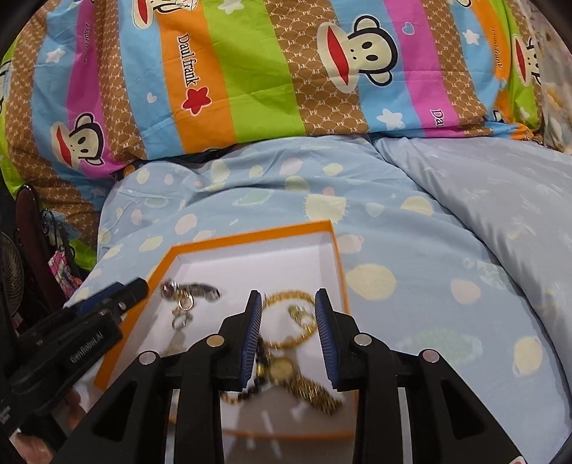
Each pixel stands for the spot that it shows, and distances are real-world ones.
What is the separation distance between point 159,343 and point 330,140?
0.456 m

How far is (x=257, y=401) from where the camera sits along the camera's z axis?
4.84 inches

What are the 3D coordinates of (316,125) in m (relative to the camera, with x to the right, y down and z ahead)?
(0.066, -0.232, 0.457)

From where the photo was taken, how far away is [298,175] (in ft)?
1.276

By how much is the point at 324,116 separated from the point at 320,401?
1.662ft

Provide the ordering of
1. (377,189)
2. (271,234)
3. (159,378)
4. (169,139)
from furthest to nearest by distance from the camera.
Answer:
(169,139) → (377,189) → (271,234) → (159,378)

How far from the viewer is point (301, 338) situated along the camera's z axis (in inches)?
6.32

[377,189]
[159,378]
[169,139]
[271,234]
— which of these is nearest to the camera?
[159,378]

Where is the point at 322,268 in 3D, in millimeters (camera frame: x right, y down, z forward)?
(37, 36, 224)

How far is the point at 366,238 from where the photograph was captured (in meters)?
0.249

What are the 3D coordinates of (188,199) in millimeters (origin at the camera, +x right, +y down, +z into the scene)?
(-218, -75, 475)

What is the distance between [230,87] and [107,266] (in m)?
0.452

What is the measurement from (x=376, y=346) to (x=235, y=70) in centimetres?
53.7

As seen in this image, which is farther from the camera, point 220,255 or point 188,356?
point 220,255

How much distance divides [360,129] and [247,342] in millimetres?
500

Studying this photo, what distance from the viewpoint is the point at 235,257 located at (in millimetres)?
269

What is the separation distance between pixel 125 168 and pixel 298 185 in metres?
0.513

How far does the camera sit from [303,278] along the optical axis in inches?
8.60

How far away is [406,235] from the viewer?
23.3cm

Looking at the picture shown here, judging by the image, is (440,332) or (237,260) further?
(237,260)

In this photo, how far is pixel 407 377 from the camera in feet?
0.193

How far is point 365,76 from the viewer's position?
1.330ft

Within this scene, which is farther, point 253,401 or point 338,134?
point 338,134
